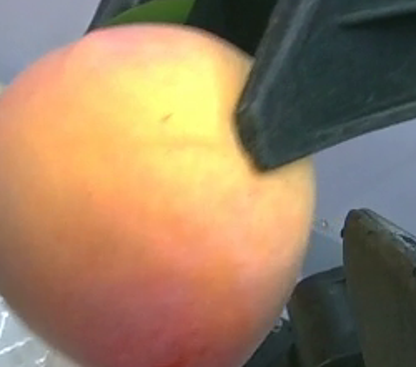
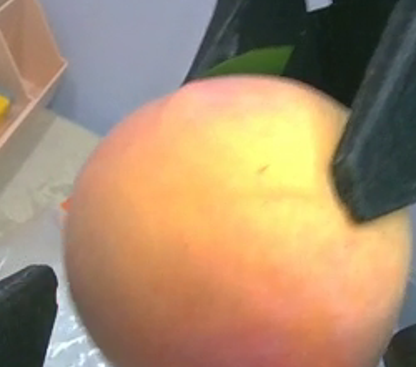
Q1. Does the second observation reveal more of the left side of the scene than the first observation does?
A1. Yes

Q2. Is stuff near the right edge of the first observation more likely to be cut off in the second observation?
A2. Yes

